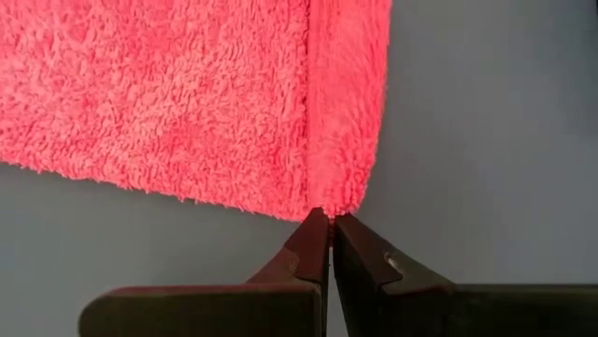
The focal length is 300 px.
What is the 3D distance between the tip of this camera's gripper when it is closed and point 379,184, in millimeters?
35

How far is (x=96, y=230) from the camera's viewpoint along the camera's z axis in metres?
0.12

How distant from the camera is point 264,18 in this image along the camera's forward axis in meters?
0.13

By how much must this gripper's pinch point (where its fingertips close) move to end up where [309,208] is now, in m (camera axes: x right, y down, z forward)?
(-0.007, -0.005, 0.009)

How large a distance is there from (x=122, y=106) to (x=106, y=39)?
3.0cm

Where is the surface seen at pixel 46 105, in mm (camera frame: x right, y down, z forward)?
(-108, -28, 126)

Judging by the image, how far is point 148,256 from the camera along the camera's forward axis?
122mm

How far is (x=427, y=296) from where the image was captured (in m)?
0.04

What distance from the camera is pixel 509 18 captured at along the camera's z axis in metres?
0.15

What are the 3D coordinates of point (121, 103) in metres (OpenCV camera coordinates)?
(-0.076, -0.029, 0.128)

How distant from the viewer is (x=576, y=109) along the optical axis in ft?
0.46

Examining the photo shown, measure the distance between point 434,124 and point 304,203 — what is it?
0.229 feet

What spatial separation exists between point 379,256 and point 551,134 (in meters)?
0.12

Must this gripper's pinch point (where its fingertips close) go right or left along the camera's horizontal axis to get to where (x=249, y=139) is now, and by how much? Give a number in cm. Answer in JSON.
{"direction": "left", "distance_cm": 3.2}

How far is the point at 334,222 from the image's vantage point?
0.306 feet

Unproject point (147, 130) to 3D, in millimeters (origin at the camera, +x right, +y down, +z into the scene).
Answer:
(-65, -17, 127)

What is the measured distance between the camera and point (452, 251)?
0.421 ft

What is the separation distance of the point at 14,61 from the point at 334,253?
0.501 ft

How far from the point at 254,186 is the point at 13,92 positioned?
0.11m

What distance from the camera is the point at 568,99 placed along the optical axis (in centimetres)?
14.1

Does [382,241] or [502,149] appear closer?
[382,241]

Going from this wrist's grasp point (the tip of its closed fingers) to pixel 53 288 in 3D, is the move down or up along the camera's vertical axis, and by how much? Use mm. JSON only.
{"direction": "down", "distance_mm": 28}

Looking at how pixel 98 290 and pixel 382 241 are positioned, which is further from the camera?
pixel 98 290

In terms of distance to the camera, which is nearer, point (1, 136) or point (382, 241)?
point (382, 241)
